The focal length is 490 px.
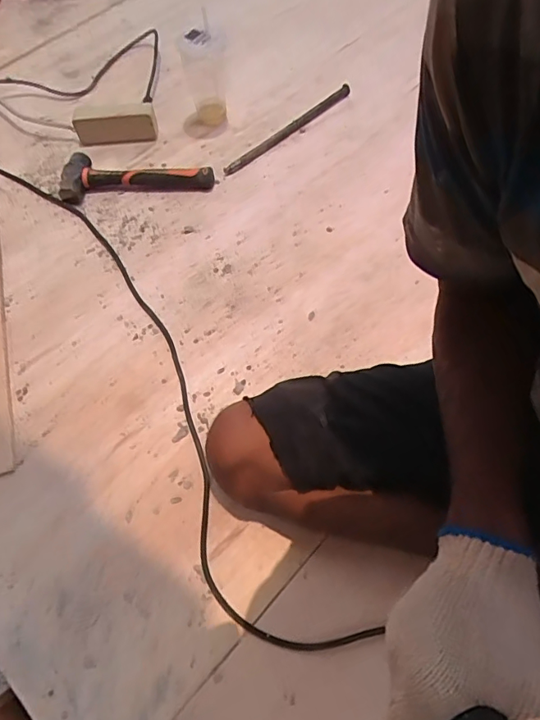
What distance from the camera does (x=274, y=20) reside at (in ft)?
3.479

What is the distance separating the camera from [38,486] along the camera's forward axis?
25.87 inches

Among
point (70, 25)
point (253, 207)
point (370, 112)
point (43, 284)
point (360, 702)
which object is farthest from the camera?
point (70, 25)

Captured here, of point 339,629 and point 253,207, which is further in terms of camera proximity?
point 253,207

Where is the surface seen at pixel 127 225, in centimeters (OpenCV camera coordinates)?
(-25.2, -23.8, 86.8)

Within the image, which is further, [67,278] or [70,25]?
[70,25]

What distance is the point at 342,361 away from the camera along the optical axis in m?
0.735

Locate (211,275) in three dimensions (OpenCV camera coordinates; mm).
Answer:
(-98, -141, 822)

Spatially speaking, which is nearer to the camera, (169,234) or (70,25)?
(169,234)

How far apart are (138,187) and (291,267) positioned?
330mm

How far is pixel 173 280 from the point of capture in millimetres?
820

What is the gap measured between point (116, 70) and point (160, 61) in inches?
3.83

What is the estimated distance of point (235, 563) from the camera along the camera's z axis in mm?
613

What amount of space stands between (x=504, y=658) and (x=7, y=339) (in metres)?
0.738

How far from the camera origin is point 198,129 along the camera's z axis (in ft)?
3.258

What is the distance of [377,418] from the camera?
0.548 m

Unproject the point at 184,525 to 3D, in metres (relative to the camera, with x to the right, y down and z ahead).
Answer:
(-0.111, 0.213, 0.633)

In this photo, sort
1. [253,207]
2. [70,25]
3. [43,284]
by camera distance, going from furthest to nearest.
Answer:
[70,25], [253,207], [43,284]

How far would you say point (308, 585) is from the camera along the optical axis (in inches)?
23.11

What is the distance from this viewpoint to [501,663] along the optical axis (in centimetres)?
28.5

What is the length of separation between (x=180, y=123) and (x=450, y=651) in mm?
987

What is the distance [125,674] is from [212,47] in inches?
39.99

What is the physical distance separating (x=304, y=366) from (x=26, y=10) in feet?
3.331
